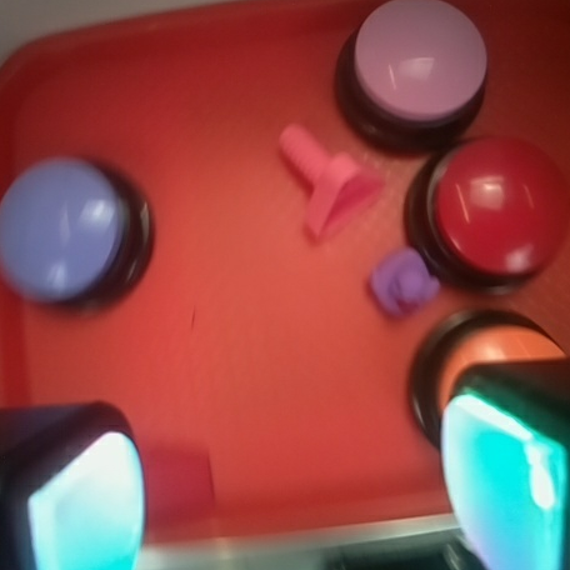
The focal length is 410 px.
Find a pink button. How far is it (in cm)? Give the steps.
Pixel: (420, 50)
Edges: (355, 59), (485, 59)
Size in pixels = 485 - 355 = 130 px
Actual size: about 6.8 cm
Distance from the camera = focal length * actual size / size in pixels = 410 * 6.8 / 130 = 21.4 cm
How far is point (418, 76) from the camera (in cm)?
21.0
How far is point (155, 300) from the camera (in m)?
0.234
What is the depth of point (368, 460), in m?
0.225
